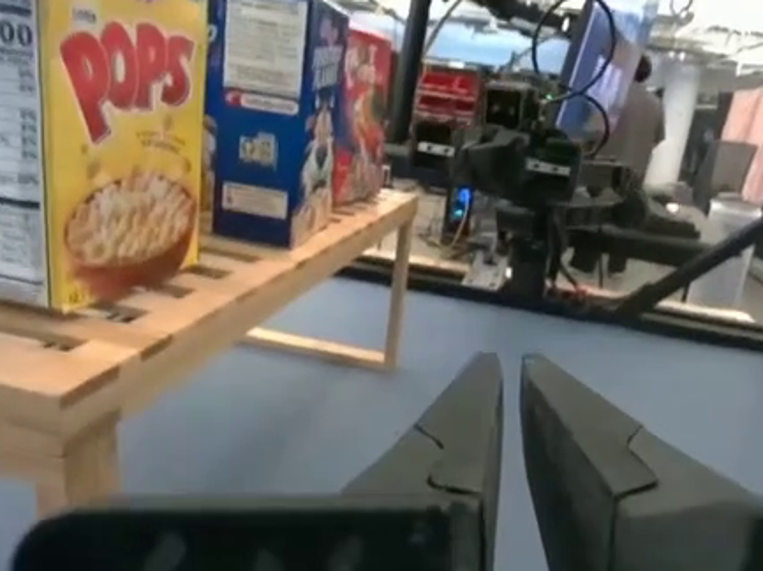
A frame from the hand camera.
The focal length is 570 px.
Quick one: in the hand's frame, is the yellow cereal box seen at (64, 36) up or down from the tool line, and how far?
Up by 6.5 cm.

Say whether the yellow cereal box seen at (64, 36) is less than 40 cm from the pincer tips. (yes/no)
Yes.

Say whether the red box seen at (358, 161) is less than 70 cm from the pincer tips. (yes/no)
Yes.

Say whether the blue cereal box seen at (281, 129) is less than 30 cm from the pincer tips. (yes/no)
Yes.

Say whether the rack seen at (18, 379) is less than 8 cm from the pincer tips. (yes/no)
No.

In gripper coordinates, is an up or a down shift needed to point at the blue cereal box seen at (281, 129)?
Up.

